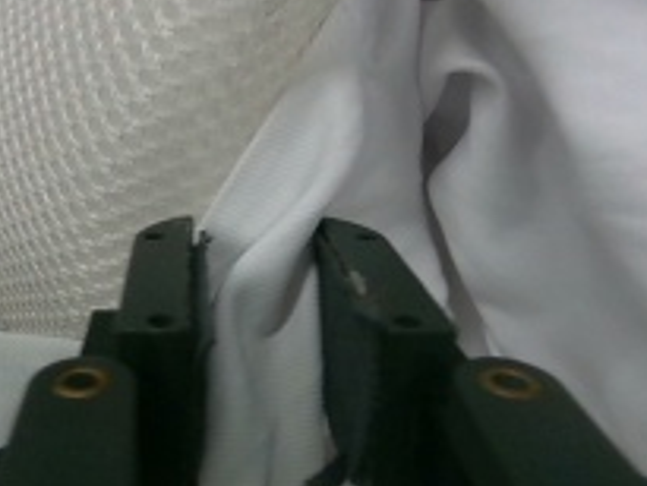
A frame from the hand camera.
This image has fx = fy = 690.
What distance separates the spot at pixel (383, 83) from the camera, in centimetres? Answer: 14 cm
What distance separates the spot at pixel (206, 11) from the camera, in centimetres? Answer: 10 cm
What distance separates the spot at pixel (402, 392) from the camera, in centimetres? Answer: 8 cm
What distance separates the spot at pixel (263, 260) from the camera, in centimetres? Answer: 10 cm
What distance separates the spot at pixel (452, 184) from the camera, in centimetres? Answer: 17 cm
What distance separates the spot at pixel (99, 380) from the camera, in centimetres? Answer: 7 cm
